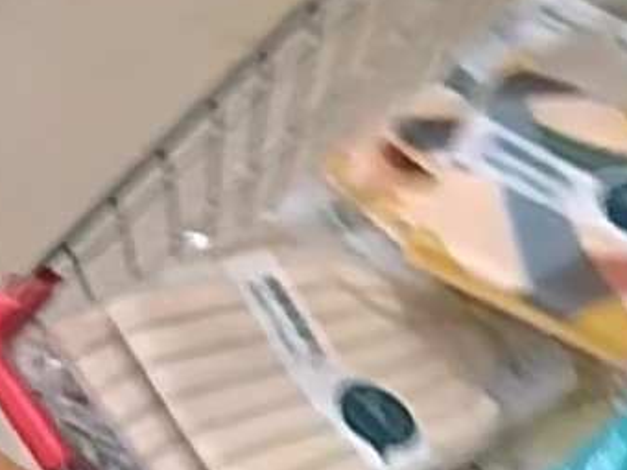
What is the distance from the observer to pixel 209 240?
0.754 meters

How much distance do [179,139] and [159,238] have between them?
0.440ft

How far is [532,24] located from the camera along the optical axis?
0.913m

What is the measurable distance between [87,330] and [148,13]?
0.915m

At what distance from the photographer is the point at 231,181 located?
78.8 cm

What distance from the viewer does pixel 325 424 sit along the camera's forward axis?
677 millimetres

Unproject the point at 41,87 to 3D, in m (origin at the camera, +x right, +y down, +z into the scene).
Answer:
(-0.299, -0.163, 1.474)

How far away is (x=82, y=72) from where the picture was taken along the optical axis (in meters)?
1.482

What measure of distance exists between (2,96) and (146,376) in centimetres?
88.2

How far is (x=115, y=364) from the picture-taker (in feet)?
2.144

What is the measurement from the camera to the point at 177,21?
4.999 ft

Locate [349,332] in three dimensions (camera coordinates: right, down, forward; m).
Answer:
(0.019, 0.053, 0.751)

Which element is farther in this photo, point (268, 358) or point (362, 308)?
point (362, 308)

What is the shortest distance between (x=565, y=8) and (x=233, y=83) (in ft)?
1.193

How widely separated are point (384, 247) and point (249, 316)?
0.156m

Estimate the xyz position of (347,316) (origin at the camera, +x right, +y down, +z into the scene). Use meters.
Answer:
(0.018, 0.045, 0.756)

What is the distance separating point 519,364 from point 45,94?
81.6 centimetres

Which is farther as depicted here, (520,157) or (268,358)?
(520,157)

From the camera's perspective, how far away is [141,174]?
25.42 inches

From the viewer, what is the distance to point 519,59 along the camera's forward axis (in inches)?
34.40
